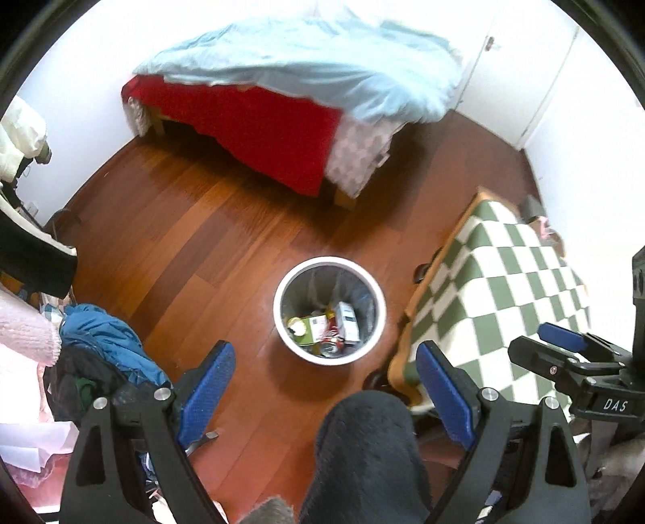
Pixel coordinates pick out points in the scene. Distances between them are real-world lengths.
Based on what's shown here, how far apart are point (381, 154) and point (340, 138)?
0.462 ft

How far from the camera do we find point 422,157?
1.34 m

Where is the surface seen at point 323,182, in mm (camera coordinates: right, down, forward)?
(-9, -381, 989)

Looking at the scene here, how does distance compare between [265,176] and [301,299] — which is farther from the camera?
[265,176]

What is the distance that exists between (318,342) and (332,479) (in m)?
0.40

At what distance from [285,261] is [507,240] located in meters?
0.73

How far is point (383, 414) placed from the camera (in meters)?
0.31

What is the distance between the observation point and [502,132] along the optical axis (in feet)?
6.11

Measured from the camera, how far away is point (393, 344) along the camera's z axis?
0.81 m

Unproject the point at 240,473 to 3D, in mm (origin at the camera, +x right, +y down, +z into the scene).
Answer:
(-265, 621, 549)

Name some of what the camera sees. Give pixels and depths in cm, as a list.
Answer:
- green carton (311,329): 63.7 cm
- white box (349,321): 63.4 cm
- red can (331,343): 61.0 cm
- white bin (329,312): 74.1 cm

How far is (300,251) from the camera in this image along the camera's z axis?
3.039ft

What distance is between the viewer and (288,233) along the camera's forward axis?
957 mm

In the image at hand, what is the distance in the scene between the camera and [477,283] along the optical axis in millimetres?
432

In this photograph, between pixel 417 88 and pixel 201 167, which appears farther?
pixel 201 167

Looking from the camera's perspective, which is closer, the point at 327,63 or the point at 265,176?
the point at 327,63

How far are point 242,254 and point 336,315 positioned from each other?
44.6 centimetres

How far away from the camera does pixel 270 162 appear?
89.8 cm
